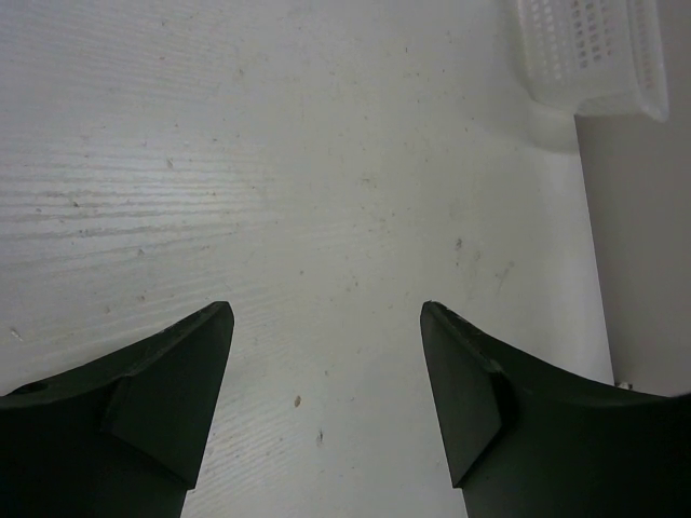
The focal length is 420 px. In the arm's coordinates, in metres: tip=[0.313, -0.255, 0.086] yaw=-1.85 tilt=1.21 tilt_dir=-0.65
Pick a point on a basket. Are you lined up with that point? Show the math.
Basket: pixel (594, 51)
Spot straight below the gripper: (223, 319)
Error right in the picture ≈ 0.345 m
Error up in the picture ≈ 0.277 m
Picture right, in the arm's axes = (cos(yaw), sin(yaw)) = (cos(-1.85), sin(-1.85)) = (-0.276, -0.961)
Picture up, in the arm's axes = (-sin(yaw), cos(yaw)) = (0.961, -0.276)
Move = error right × picture right + error up × picture up = 0.345 × (-0.276, -0.961) + 0.277 × (0.961, -0.276) = (0.171, -0.408) m
Target = tip + move = (0.313, -0.255) + (0.171, -0.408) = (0.484, -0.663) m
Length of the move = √(0.171² + (-0.408)²) = 0.442 m
Lined up (within 0.02 m)? 0.442 ≥ 0.02, so no
